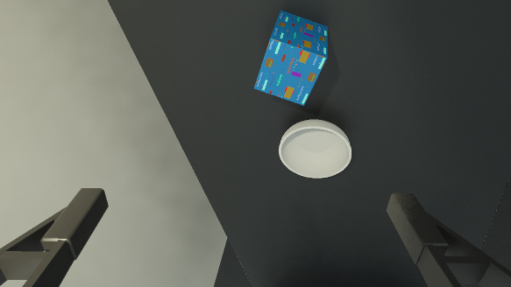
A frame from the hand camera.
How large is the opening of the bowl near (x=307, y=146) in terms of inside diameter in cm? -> 11.5
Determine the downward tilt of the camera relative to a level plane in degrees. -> 46
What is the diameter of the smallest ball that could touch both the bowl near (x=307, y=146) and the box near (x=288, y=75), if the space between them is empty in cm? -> 7.8
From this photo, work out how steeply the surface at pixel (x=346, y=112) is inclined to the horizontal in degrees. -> 0
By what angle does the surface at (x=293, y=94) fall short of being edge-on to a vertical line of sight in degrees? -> 90
